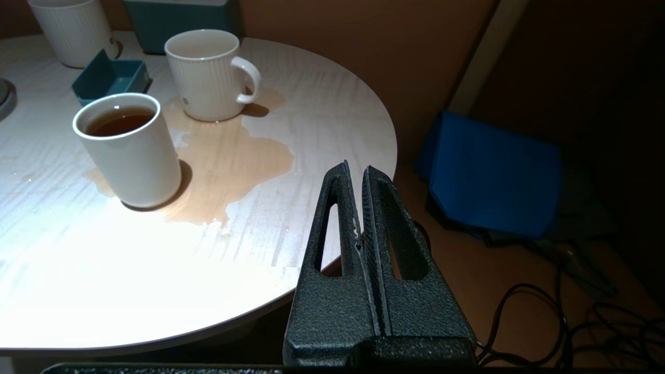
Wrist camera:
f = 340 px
Q1. which one closer to camera, the tea puddle located at column 234, row 155 or pixel column 425, row 38?
A1. tea puddle located at column 234, row 155

Q2. distance camera the cup located at column 208, row 72
I need it in inches. Roughly is fine.
A2. 16

Q3. What's the depth of pixel column 151, row 193 in this frame? I need it in inches. Roughly is fine.
A3. 13

